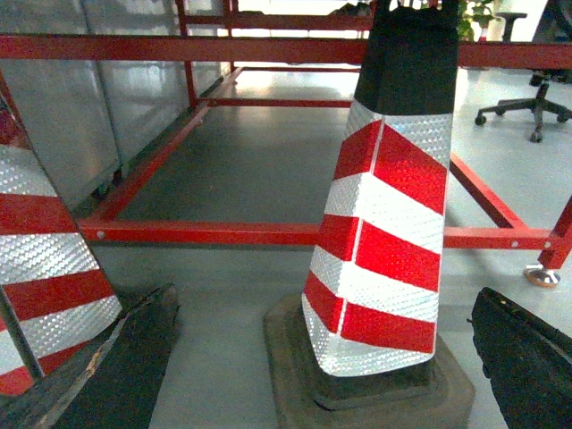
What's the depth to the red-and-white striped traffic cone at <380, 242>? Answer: Roughly 49.4 cm from the viewpoint.
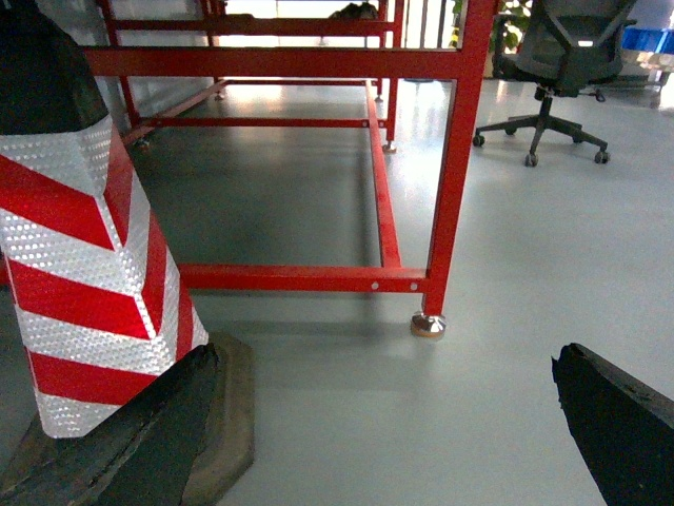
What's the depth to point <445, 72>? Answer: Roughly 62.8 cm from the viewpoint.
